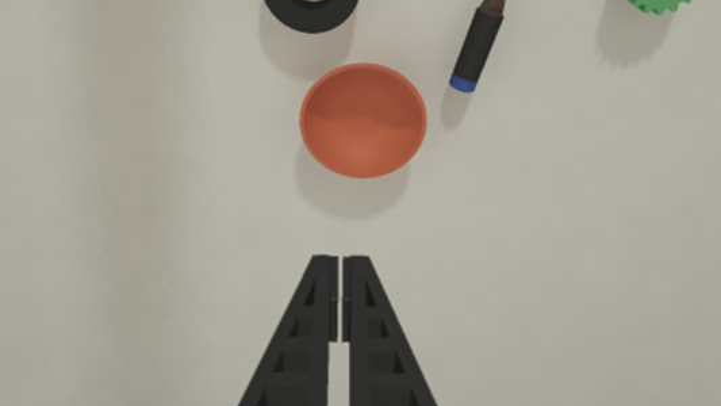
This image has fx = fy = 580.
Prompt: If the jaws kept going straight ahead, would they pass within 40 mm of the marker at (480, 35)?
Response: no

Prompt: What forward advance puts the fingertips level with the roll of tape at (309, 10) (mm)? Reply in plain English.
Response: In the pointing direction, the distance still to close between the jaws and the roll of tape at (309, 10) is 258 mm.

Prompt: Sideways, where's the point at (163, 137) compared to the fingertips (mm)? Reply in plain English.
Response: The side-to-side move that centers the gripper on the point at (163, 137) is 137 mm left.

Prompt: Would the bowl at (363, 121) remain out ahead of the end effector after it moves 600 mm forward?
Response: no

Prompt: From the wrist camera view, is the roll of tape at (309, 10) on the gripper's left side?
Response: yes

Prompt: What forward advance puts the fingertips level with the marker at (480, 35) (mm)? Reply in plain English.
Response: Depth-wise, along the approach, the marker at (480, 35) lies in front of the fingers by 256 mm.

